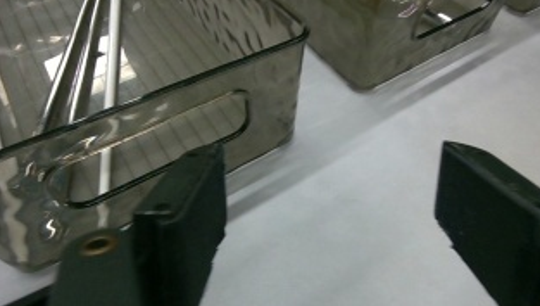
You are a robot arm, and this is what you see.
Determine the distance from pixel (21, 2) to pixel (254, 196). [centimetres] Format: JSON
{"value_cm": 24.5}
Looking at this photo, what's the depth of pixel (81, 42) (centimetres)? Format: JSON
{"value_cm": 26.8}
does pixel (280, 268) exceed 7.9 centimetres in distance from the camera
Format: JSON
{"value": true}
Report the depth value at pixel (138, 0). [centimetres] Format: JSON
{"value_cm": 29.8}
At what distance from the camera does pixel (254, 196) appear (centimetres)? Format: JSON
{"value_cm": 20.1}
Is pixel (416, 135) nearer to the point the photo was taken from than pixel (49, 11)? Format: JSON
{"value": true}
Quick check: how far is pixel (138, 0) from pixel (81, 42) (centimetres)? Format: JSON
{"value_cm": 5.9}
